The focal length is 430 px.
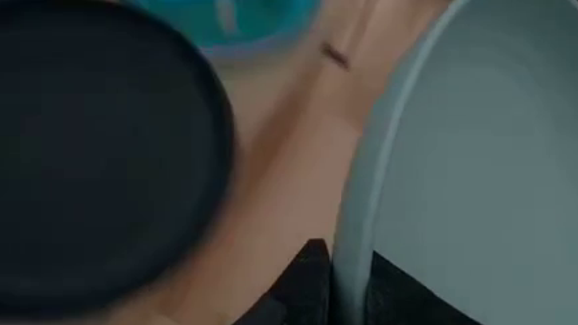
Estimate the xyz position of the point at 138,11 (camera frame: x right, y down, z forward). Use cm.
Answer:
(-9.0, -9.0, 26.7)

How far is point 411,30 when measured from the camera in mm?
538

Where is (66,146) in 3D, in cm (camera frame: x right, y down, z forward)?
(-12.6, -0.9, 24.9)

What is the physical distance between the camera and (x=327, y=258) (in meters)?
0.09

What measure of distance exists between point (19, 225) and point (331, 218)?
0.905 ft

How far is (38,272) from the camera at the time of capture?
0.22 meters

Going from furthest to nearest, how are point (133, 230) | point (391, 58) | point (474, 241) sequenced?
point (391, 58)
point (133, 230)
point (474, 241)

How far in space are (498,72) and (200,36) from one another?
0.673 feet

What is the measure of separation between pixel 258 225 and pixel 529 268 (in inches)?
10.45

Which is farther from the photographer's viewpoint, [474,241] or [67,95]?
[67,95]

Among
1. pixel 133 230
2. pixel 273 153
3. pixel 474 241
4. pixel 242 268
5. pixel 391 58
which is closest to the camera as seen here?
pixel 474 241

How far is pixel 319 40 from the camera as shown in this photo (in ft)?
1.69

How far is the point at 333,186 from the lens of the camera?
44.6cm

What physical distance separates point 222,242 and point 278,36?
0.649ft

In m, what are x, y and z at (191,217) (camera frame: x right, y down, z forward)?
(-0.054, 0.031, 0.241)

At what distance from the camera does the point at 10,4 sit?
0.850 ft

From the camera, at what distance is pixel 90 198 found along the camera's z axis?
24.3 centimetres

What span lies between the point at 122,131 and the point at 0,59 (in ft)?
0.25

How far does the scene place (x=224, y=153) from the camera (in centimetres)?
25.3

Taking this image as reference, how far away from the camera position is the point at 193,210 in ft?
0.80

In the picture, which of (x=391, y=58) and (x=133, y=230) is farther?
(x=391, y=58)

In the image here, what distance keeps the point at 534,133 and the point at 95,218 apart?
0.754 feet

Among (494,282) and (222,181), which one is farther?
(222,181)
